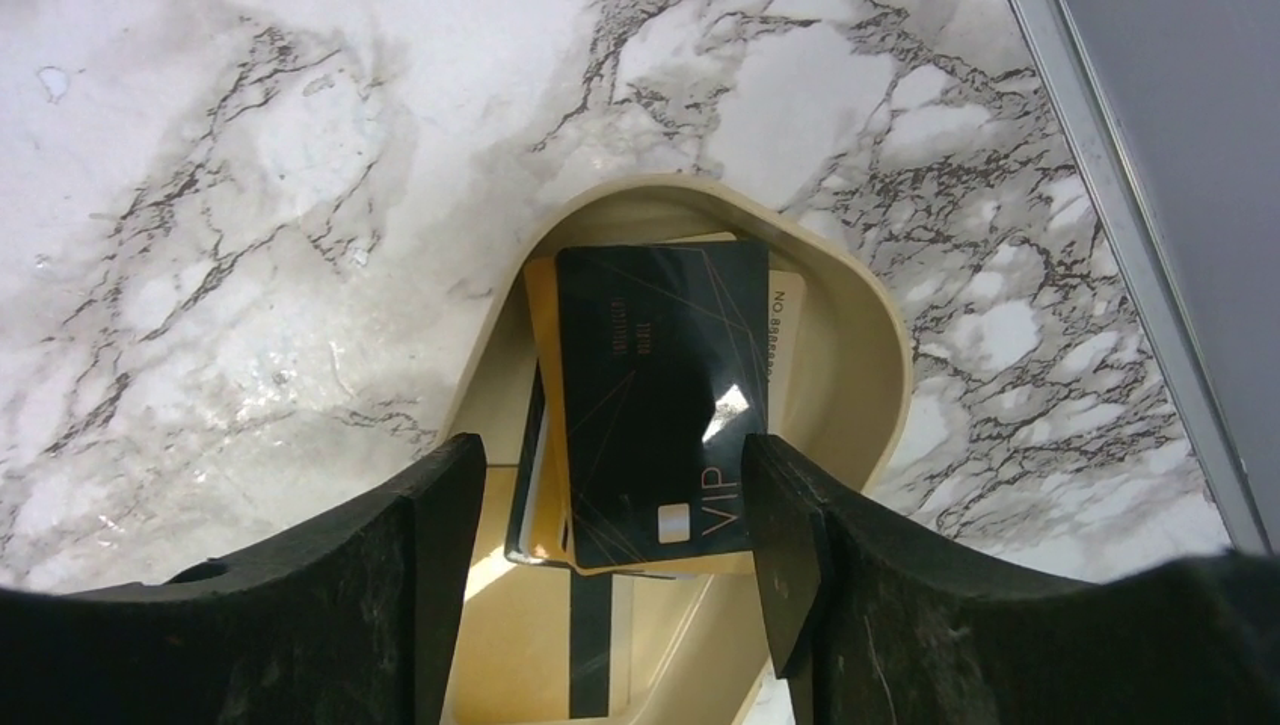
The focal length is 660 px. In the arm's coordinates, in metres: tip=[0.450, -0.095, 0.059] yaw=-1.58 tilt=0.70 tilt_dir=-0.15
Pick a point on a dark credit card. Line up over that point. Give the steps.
Dark credit card: at (664, 305)
Spot straight below the gripper: (608, 424)
Gap right in the image ≈ 0.015 m
Gap up in the image ≈ 0.030 m
Image right, in the arm's axes = (cos(yaw), sin(yaw)) = (cos(-1.58), sin(-1.58)) = (-0.009, -1.000)
Image up, in the arm's axes = (-sin(yaw), cos(yaw)) = (1.000, -0.009)
Move = gap right × image right + gap up × image up = 0.015 × (-0.009, -1.000) + 0.030 × (1.000, -0.009) = (0.030, -0.015) m
Goal = tip + move = (0.450, -0.095) + (0.030, -0.015) = (0.480, -0.110) m
Length of the move = √(0.030² + (-0.015)²) = 0.034 m
Lined up to begin with (within 0.02 m)? 0.034 ≥ 0.02, so no
